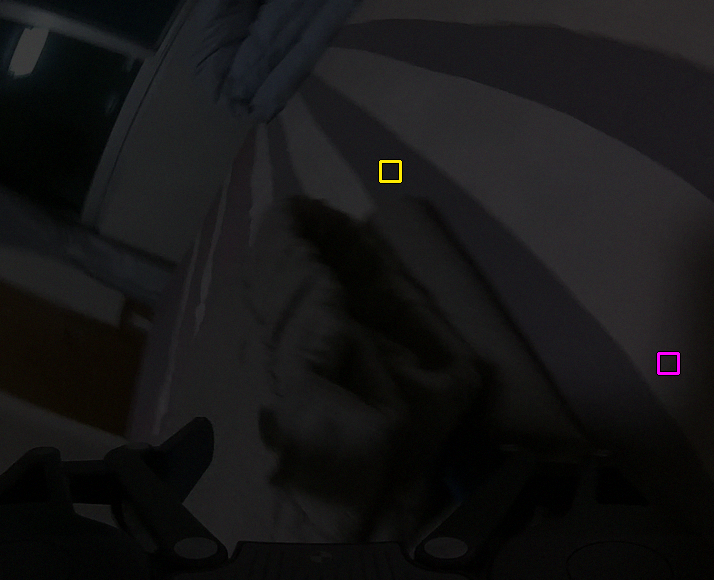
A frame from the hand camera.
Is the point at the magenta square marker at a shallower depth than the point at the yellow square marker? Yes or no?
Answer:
yes
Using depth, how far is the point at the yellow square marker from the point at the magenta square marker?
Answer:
I get 23.6 centimetres.
